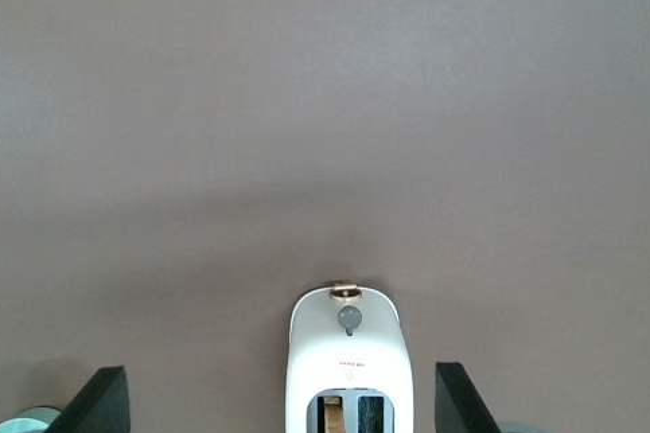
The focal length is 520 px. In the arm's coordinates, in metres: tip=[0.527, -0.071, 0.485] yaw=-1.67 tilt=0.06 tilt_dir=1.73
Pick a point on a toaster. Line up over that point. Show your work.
Toaster: pixel (350, 393)
Where the gripper would land: (325, 180)
Gap right in the picture ≈ 0.027 m
Gap up in the picture ≈ -0.215 m
Picture right, in the arm's axes = (cos(yaw), sin(yaw)) = (cos(-1.67), sin(-1.67)) = (-0.099, -0.995)
Picture up, in the arm's axes = (-sin(yaw), cos(yaw)) = (0.995, -0.099)
Move = gap right · picture right + gap up · picture up = 0.027 · (-0.099, -0.995) + (-0.215) · (0.995, -0.099) = (-0.217, -0.006) m
Target = tip + move = (0.527, -0.071) + (-0.217, -0.006) = (0.310, -0.077) m
Length of the move = √((-0.217)² + (-0.006)²) = 0.217 m
Lined up already (within 0.02 m)? 0.217 ≥ 0.02, so no
